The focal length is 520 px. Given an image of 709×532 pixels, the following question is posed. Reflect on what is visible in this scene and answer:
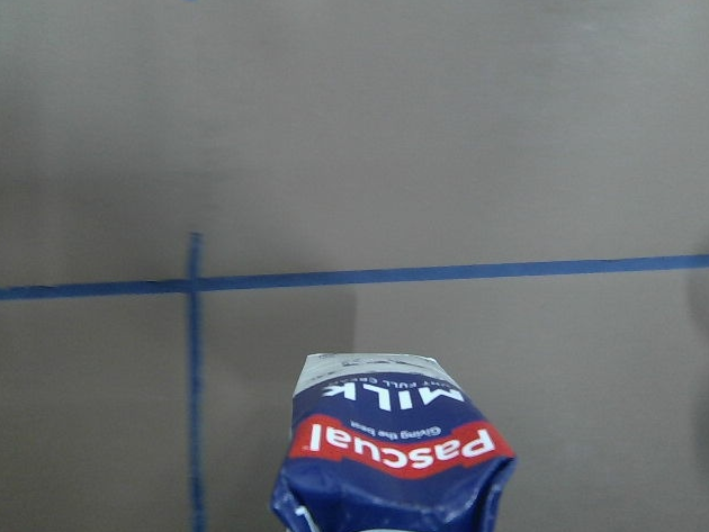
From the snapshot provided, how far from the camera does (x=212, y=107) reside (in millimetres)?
374

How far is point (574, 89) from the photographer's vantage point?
0.381m

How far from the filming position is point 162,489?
369 millimetres

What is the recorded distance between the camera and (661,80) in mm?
382

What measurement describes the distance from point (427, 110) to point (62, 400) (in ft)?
1.090

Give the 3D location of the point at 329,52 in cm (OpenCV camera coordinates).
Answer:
(-1.8, -15.4, 37.7)

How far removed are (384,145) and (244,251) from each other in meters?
0.126

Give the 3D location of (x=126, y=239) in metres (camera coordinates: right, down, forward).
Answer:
(-0.162, -0.019, 0.372)

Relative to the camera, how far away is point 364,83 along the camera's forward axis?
378 mm

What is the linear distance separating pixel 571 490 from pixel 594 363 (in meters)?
0.094

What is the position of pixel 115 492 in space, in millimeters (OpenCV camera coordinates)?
(-170, 160, 370)

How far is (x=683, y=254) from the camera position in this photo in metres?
0.381

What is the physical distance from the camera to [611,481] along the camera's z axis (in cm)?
37.8

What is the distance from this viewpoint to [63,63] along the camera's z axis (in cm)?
37.3

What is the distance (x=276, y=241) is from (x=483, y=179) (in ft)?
0.511

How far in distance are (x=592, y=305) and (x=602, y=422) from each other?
0.280 ft

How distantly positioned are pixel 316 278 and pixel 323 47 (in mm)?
166

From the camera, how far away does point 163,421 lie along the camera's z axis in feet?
1.215
